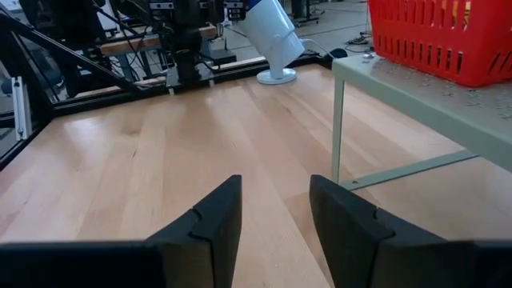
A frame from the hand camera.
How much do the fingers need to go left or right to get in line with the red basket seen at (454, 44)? 10.2 cm right, more or less.
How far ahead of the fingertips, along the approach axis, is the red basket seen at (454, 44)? It's 6.2 cm.
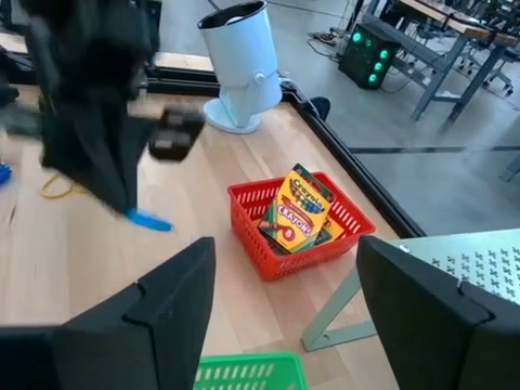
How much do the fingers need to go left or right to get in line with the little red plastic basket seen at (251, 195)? 1.9 cm left, more or less.
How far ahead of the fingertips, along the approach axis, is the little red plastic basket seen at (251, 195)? It's 30.7 cm.
